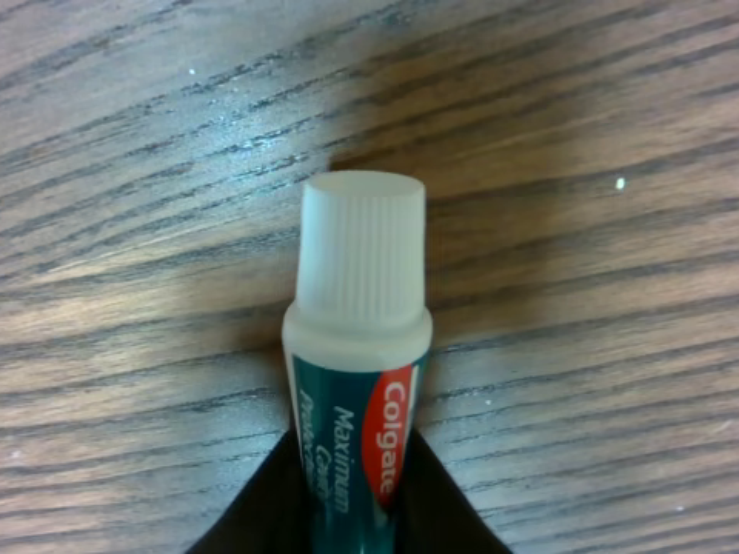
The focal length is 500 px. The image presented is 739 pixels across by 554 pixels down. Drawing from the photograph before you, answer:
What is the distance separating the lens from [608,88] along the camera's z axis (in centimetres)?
7.3

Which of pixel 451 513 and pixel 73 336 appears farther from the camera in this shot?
pixel 73 336

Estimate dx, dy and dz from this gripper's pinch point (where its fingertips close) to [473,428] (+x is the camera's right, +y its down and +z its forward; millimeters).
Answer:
(24, -6, 0)

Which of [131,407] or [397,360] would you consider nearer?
[397,360]

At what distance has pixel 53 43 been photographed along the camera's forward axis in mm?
69

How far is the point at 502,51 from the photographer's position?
7.1cm

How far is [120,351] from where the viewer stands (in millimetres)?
87

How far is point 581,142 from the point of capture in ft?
0.249

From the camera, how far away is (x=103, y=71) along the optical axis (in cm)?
7.0

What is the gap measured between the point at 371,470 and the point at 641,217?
2.25 inches

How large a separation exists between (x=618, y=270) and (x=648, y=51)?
0.033m

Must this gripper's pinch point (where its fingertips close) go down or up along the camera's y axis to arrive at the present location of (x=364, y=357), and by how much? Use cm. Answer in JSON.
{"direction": "up", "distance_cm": 2.4}

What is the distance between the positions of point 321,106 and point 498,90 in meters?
0.026

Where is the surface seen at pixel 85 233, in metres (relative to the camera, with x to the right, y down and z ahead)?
(-0.047, -0.007, 0.079)

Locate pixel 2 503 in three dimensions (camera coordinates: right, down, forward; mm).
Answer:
(-77, 47, 100)

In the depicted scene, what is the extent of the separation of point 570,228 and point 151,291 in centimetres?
7.0

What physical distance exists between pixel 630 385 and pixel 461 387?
0.031 m

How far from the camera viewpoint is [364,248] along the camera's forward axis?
0.210ft

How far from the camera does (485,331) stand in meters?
0.087

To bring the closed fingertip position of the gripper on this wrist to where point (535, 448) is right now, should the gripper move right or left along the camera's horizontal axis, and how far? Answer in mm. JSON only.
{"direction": "right", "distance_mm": 36}

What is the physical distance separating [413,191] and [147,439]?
7.1cm

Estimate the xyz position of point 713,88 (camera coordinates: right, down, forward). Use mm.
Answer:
(50, -27, 74)

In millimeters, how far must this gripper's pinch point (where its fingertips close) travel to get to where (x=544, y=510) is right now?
43

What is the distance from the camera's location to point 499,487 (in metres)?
0.100
